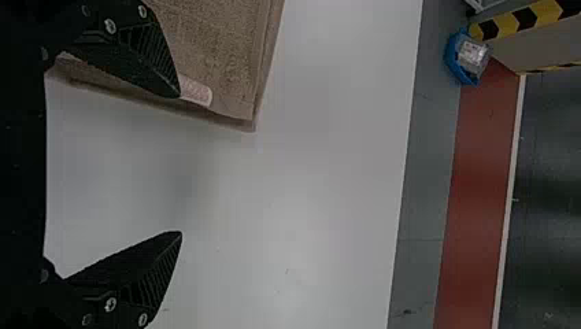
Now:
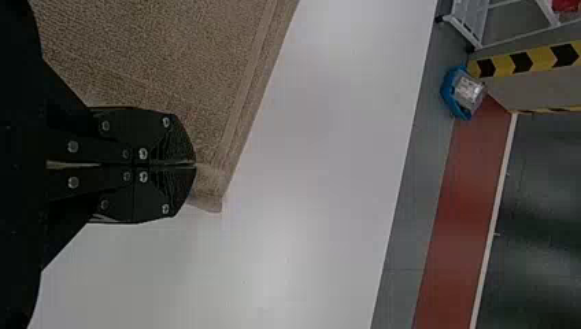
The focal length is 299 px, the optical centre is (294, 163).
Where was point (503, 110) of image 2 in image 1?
[510, 72]
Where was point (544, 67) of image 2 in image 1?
[550, 21]
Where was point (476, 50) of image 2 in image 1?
[476, 12]
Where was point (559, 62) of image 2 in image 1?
[565, 13]
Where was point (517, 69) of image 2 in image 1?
[521, 26]
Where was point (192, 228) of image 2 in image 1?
[224, 143]
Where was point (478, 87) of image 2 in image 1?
[482, 49]
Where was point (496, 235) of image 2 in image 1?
[515, 200]
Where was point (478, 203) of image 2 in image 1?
[493, 169]
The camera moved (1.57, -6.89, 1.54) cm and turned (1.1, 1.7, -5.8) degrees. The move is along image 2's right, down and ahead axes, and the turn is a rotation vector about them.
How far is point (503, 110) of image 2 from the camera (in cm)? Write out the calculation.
Same point in image 1: (510, 72)
Lens distortion: small
With the camera's turn undone = (510, 72) rotated by (-1.1, -1.7, 5.8) degrees = (503, 101)
Parallax in y = 101 - 110 = -9 px, too small to triangulate
Estimated depth ~ 235.3 cm
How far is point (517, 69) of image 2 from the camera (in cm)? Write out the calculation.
Same point in image 1: (521, 26)
Lens distortion: small
With the camera's turn undone = (521, 26) rotated by (-1.1, -1.7, 5.8) degrees = (518, 58)
Parallax in y = 58 - 69 = -11 px
Pixels from centre = 58 - 163 = -105 px
Depth = (focal length * move down - pixels from centre * move ahead) / parallax = (299 * (-6.89) - (-105) * 1.54) / (-11) = (-2060.11 - (-161.7)) / (-11) = -1898.41 / (-11) = 172.6 cm
